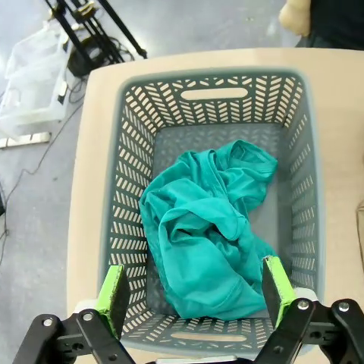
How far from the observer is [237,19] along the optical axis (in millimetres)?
1478

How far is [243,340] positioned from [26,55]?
223.5cm

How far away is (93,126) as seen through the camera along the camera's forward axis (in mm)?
462

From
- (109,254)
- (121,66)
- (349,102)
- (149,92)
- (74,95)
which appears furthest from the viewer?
(74,95)

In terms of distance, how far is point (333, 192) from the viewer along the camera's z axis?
0.352 metres

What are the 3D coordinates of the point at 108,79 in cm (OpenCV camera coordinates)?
(-13.7, -19.1, 48.1)

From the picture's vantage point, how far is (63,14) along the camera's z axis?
94.2 centimetres

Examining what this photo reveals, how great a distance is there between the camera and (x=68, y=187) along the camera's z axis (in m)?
1.439

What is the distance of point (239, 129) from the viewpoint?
39.7 cm

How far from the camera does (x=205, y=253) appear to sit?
0.926 ft

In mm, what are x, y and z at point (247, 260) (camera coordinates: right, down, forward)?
(79, 94, 316)

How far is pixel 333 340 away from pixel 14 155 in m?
1.937

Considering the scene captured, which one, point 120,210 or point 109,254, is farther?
point 120,210

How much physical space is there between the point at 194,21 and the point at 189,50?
25.4 cm

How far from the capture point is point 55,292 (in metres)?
1.306

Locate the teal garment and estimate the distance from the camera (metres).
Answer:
(207, 235), 0.300 metres

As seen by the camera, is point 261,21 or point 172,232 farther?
point 261,21

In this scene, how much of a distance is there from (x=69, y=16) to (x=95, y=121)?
191.9 centimetres
